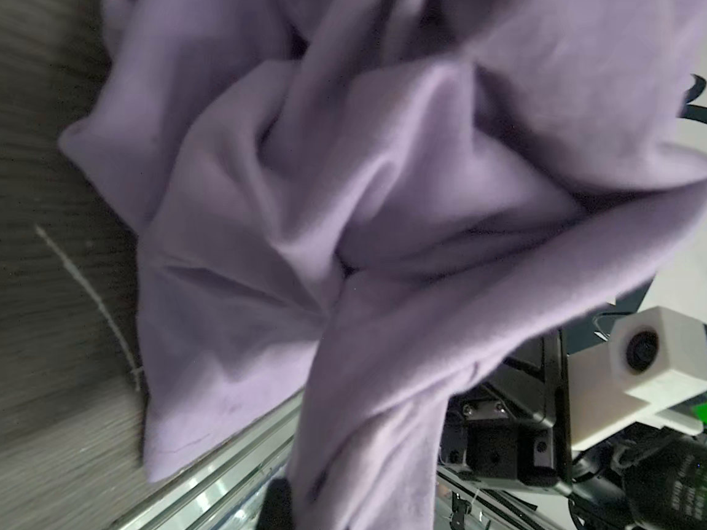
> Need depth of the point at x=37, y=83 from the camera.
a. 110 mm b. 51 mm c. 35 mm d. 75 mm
d. 75 mm
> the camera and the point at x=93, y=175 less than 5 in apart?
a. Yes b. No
a. Yes
